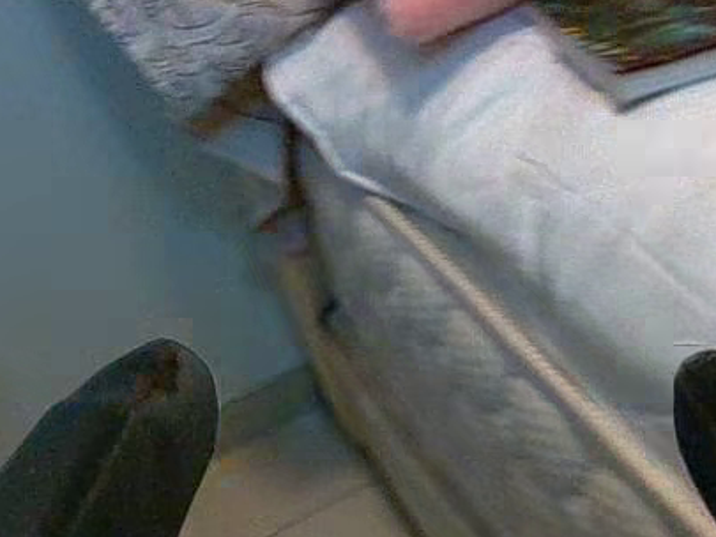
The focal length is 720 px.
please estimate depth for point <517, 394>
(in centimetres) Number only.
39.2
Give the depth of point <174, 242> relative to the camera. (in centimetres) Number only.
86.6
Does point <690, 158> fall at a range of less than 50 cm from the camera? True or false?
True
How much is the distance from point <690, 158> to point <174, 242>, in centimetres? Number only.
66.0
Does point <557, 440> lie beyond 10 cm of the camera? True or false?
True
I wonder if point <633, 83> is further away from the camera than point <384, 52>. True or false?
False
